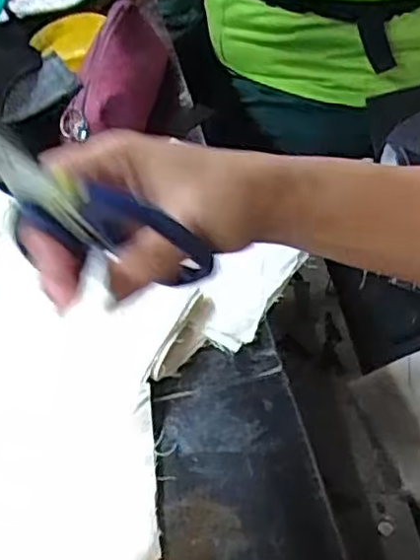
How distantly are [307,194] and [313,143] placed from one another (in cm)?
63.2

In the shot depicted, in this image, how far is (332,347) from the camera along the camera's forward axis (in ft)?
4.530

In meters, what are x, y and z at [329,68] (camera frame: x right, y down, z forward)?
(0.160, -0.278, 0.885)

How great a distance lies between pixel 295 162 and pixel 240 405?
0.553ft

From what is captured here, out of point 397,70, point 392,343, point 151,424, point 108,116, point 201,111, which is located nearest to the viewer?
point 151,424

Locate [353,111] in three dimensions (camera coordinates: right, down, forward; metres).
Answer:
(0.193, -0.224, 0.892)

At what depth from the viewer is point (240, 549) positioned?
36.3 cm

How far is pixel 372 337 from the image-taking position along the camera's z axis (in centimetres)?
75.2

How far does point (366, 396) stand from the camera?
66.3 centimetres

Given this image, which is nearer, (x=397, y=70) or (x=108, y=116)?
(x=108, y=116)

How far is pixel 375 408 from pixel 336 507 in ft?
1.769

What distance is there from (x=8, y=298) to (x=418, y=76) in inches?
27.24

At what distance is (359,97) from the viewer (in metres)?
0.895

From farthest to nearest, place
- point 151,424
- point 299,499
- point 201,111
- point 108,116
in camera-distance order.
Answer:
point 201,111, point 108,116, point 151,424, point 299,499

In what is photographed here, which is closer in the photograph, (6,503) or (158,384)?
(6,503)

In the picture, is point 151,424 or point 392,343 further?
point 392,343

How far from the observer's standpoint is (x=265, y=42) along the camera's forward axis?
89.4 cm

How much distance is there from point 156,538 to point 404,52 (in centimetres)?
73.8

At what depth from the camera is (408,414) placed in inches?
25.17

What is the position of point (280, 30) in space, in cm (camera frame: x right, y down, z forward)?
(9.3, -32.2, 87.7)

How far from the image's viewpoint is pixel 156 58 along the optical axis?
2.247 feet

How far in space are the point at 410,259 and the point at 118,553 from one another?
0.759 ft

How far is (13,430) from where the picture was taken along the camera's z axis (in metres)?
0.410
